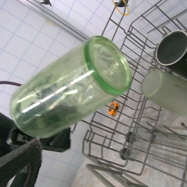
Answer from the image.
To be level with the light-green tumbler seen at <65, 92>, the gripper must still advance 0.065m.
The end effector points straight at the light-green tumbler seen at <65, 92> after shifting 0.049m to the left and 0.005m up.
